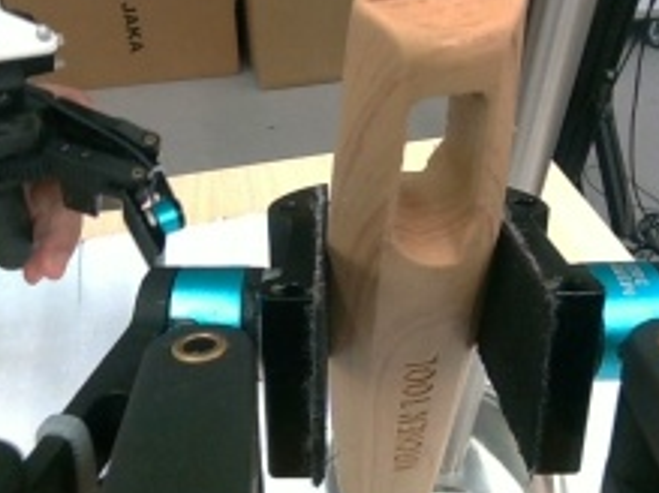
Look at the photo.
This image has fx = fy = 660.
Which is closest to the camera between the wooden handle at (425, 229) and point (531, 16)?
wooden handle at (425, 229)

how far away is point (28, 166) from the camera in this shot
In millimeters, please. Number only.
306

How far is point (176, 350) from where the picture was taken, in millimeters? Number only.
70

Farther one, point (428, 251) or point (170, 205)?
point (170, 205)

Estimate the distance from the camera to point (528, 305). In millimeters, please. Number only.
83

Guess how far point (188, 356) is from the lens. In millimeters, please. Number only.
70

